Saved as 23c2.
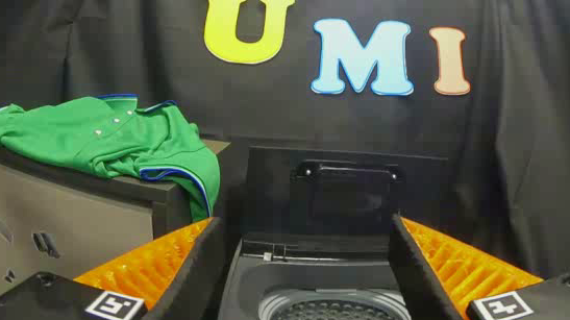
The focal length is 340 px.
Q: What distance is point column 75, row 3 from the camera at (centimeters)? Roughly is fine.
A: Depth: 95 centimetres.
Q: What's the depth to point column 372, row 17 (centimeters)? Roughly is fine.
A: About 109 centimetres.
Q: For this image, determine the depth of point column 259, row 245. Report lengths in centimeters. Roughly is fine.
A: Maybe 60 centimetres.
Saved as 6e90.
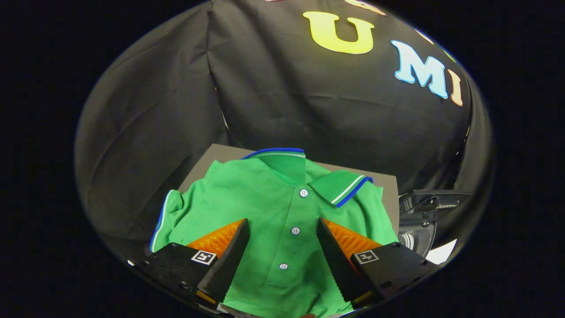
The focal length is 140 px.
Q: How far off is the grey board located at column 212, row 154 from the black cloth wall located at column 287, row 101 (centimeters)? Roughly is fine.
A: 53 centimetres or so.
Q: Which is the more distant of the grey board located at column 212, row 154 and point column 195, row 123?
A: Point column 195, row 123 is deeper.
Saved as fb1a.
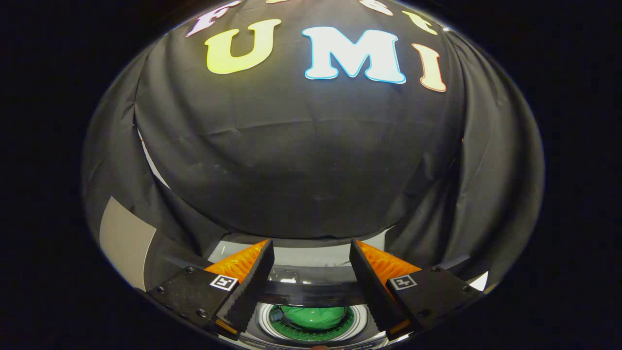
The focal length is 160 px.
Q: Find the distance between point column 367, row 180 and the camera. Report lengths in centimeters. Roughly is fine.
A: Somewhere near 73 centimetres.
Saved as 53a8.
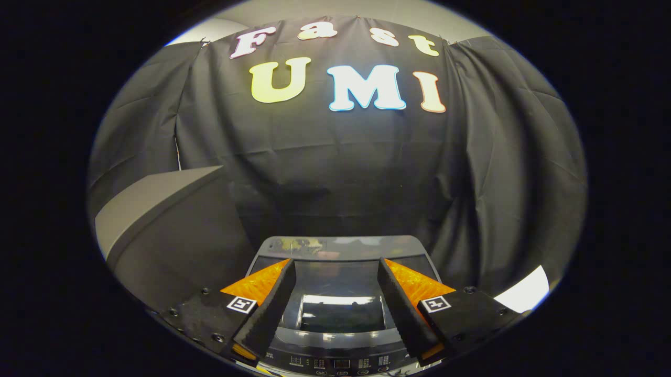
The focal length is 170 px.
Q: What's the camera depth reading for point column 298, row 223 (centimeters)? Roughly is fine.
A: Approximately 91 centimetres.
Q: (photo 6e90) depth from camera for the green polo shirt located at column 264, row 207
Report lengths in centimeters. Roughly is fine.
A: Roughly 16 centimetres.
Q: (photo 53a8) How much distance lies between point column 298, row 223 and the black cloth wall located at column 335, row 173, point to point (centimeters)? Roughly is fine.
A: Looks like 38 centimetres.
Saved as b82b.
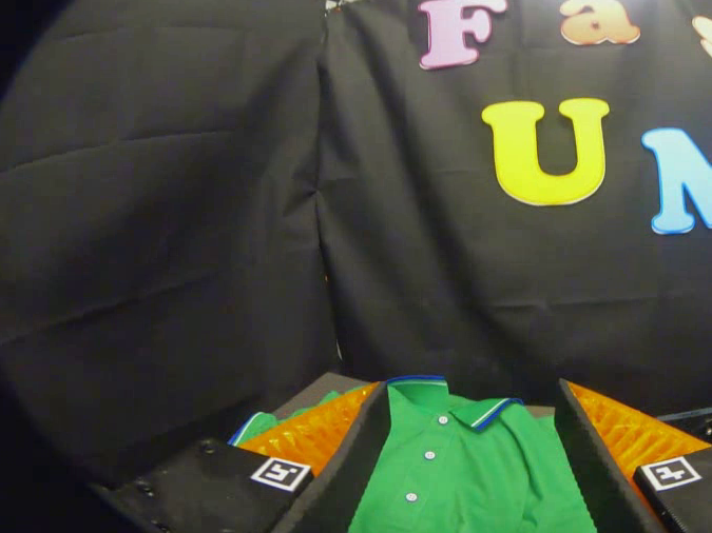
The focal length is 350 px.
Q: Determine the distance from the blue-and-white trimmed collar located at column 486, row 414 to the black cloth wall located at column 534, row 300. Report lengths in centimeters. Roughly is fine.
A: roughly 62 centimetres
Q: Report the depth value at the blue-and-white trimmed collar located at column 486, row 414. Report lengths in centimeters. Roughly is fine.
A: Depth: 27 centimetres.
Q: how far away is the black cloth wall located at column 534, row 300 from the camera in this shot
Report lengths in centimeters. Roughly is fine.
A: It's about 78 centimetres away.
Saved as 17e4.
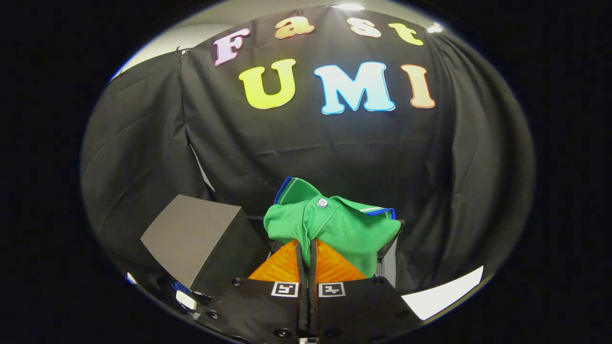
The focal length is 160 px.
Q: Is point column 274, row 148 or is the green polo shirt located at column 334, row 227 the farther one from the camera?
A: Point column 274, row 148 is the more distant one.
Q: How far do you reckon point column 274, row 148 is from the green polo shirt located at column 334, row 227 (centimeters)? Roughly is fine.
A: They're about 80 centimetres apart.
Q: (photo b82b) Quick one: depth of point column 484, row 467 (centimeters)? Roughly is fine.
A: 22 centimetres, roughly.
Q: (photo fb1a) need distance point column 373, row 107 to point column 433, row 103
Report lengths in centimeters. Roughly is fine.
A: 31 centimetres or so.
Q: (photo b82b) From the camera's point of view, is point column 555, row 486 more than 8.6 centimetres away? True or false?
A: true
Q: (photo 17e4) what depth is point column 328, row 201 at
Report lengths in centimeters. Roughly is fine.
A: Roughly 15 centimetres from the viewpoint.
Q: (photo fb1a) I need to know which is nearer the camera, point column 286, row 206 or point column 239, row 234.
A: point column 286, row 206
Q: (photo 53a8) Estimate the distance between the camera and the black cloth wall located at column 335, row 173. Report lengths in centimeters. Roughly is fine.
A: The camera is 81 centimetres from the black cloth wall located at column 335, row 173.
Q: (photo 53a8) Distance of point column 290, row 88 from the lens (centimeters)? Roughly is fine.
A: Somewhere near 65 centimetres.
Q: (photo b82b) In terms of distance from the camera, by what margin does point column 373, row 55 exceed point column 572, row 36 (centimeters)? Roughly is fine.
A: by 27 centimetres
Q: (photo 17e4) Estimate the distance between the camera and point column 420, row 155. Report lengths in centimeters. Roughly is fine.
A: Estimated at 76 centimetres.
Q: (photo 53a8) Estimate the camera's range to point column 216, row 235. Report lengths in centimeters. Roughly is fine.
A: 23 centimetres from the camera.
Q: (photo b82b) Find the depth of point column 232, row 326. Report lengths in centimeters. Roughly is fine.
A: Around 84 centimetres.
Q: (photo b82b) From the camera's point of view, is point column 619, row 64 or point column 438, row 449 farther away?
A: I think point column 619, row 64.
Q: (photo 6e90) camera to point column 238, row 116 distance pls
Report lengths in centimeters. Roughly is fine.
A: The depth is 74 centimetres.
